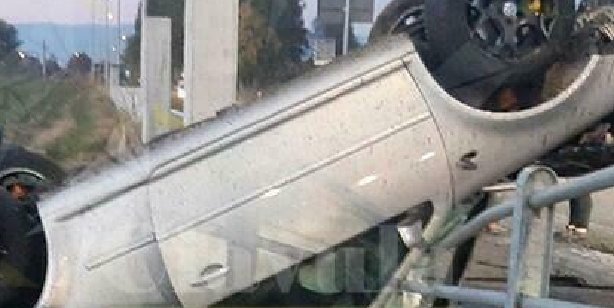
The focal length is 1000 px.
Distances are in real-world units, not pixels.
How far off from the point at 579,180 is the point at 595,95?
1.74m

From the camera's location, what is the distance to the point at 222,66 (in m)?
4.65

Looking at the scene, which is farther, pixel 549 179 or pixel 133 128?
pixel 133 128

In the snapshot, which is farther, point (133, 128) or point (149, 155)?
point (133, 128)

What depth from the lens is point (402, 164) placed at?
380 cm

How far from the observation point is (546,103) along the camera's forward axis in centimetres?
396

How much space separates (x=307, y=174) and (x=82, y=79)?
1.93 meters

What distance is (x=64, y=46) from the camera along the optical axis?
4645mm

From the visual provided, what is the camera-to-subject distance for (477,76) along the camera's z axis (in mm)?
3828

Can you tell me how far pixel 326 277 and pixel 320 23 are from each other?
3.70 ft

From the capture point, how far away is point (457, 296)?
3.15 metres

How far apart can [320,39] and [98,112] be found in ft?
4.82

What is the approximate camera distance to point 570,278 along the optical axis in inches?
272

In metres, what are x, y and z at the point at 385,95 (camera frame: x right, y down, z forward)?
(0.29, -0.22, 3.79)

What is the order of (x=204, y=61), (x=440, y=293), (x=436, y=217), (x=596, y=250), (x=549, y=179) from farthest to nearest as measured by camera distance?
(x=596, y=250), (x=204, y=61), (x=436, y=217), (x=440, y=293), (x=549, y=179)

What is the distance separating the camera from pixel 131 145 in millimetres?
4103

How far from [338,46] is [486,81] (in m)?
0.72

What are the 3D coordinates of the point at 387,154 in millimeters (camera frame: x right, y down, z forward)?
(300, 1, 3786)

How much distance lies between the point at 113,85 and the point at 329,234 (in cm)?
235

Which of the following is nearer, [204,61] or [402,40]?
[402,40]

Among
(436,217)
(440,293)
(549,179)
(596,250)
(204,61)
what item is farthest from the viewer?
(596,250)

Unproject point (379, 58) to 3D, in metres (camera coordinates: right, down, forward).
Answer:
(0.27, -0.36, 3.82)

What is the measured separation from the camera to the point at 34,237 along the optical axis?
381cm
